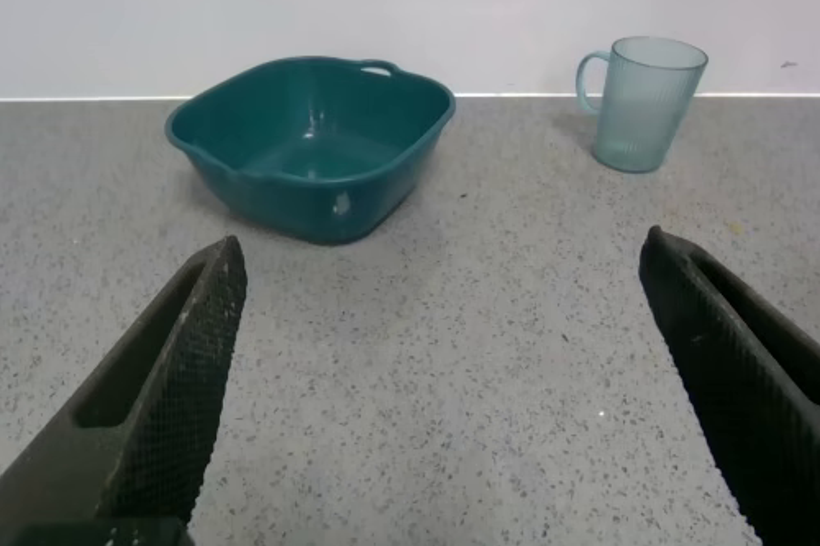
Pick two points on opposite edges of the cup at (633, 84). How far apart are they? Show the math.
Real size ≈ 12.5 cm
Edges: (600, 160), (654, 37)
Size in the image = √((654 - 600)² + (160 - 37)²) = 134 px
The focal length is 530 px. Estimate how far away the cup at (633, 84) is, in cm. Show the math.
Depth = focal length · real size / size in the image = 530 · 12.5 / 134 = 49.4 cm
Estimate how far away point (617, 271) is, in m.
0.417
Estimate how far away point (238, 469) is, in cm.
29.1
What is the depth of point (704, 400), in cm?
9.5
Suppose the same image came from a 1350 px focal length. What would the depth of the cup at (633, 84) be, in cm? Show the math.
Depth = focal length · real size / size in the image = 1350 · 12.5 / 134 = 125.9 cm
